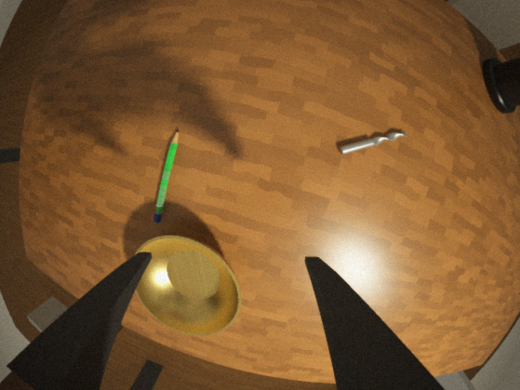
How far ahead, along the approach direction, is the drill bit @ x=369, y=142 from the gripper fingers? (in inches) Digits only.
3.3

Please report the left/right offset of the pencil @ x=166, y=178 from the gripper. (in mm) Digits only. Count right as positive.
-70

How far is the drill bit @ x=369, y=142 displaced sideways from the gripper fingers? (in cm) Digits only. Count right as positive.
13.0

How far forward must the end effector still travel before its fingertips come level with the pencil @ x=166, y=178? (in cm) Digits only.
9.9

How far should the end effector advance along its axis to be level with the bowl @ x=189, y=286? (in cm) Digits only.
7.7

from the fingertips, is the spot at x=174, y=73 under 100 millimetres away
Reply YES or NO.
NO.

